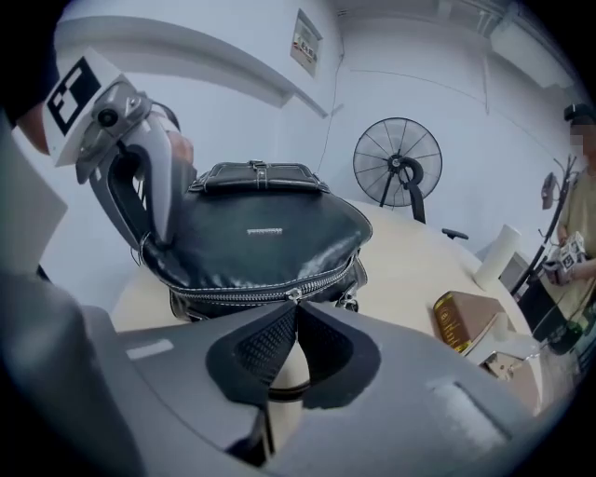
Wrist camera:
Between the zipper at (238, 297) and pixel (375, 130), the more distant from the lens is pixel (375, 130).
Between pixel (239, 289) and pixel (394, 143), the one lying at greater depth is pixel (394, 143).
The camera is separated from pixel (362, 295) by 0.19 m.
